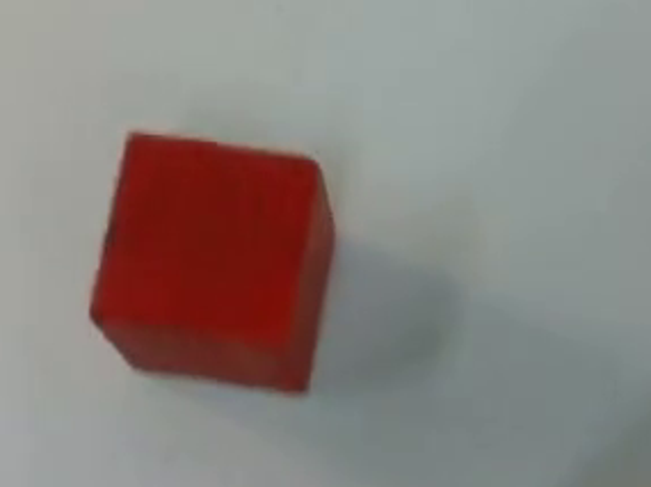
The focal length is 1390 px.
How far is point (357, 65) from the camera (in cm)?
40.0
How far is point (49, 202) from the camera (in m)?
0.396
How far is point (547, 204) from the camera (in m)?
0.385
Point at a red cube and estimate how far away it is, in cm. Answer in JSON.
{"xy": [218, 245], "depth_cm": 33.5}
